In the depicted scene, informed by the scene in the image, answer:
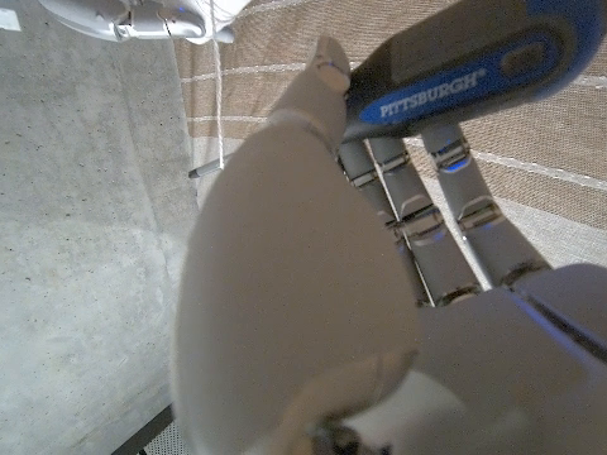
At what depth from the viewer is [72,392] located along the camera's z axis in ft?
3.159

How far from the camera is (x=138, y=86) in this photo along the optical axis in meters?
0.878

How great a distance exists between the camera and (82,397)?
987 mm

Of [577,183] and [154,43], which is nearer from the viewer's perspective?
[577,183]

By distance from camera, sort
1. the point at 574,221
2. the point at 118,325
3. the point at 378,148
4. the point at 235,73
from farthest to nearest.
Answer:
the point at 118,325 > the point at 235,73 > the point at 574,221 > the point at 378,148

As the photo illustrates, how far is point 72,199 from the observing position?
83.9 centimetres

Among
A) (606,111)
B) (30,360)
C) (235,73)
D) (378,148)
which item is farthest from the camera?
(30,360)

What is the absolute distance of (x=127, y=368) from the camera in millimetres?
1071

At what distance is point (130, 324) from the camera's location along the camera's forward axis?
1.038 meters

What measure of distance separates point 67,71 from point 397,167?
0.965 metres

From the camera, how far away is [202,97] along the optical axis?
34.02 inches

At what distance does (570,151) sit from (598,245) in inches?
4.99

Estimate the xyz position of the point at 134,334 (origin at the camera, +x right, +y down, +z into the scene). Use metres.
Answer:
(-0.609, 0.360, 1.055)

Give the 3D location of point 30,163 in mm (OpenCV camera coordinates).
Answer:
(-677, -145, 766)

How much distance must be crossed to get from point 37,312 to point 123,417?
52.3cm

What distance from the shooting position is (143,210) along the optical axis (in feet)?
3.185

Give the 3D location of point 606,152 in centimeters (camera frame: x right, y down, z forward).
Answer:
(38.2, -8.7, 32.7)

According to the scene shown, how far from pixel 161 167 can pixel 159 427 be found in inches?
38.19

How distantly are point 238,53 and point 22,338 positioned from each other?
932mm

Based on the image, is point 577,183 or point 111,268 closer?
point 577,183

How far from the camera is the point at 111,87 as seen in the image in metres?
0.838

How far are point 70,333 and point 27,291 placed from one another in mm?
172

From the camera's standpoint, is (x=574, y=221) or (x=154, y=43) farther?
(x=154, y=43)
